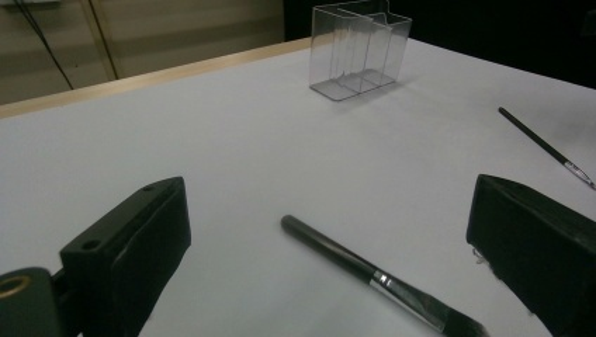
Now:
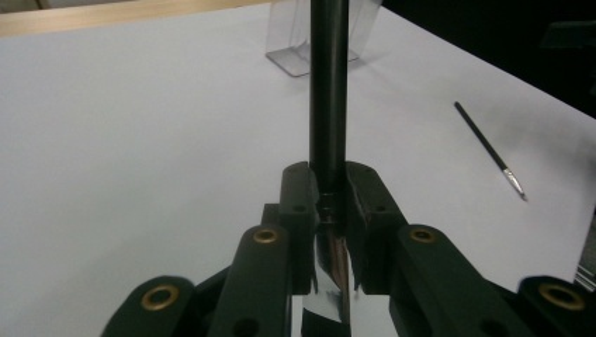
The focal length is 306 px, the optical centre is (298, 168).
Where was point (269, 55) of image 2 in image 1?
[312, 87]
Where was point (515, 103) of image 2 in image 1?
[567, 103]
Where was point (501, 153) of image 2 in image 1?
[558, 148]
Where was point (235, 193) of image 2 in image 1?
[293, 195]
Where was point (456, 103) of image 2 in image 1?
[500, 108]
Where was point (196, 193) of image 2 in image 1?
[259, 197]
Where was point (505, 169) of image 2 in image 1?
[566, 162]
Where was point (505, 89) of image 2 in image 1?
[553, 92]
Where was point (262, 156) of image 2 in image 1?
[314, 166]
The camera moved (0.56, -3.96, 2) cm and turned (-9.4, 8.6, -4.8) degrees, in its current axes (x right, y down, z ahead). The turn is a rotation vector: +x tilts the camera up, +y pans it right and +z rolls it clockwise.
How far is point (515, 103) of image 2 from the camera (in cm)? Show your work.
Same point in image 1: (567, 103)
Lens distortion: small
Corrected for the turn = (567, 103) rotated by (9.4, -8.6, 4.8) degrees = (509, 79)
Parallax in y = 79 - 103 = -24 px
Pixels from centre = 79 - 168 = -89 px
Depth = (focal length * move down - pixels from centre * move ahead) / parallax = (306 * (-3.96) - (-89) * 2) / (-24) = (-1211.76 - (-178)) / (-24) = -1033.76 / (-24) = 43.1 cm
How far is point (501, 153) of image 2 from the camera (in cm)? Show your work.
Same point in image 1: (558, 148)
Lens distortion: small
Corrected for the turn = (558, 148) rotated by (9.4, -8.6, 4.8) degrees = (494, 120)
Parallax in y = 120 - 153 = -33 px
Pixels from centre = 120 - 168 = -48 px
Depth = (focal length * move down - pixels from centre * move ahead) / parallax = (306 * (-3.96) - (-48) * 2) / (-33) = (-1211.76 - (-96)) / (-33) = -1115.76 / (-33) = 33.8 cm
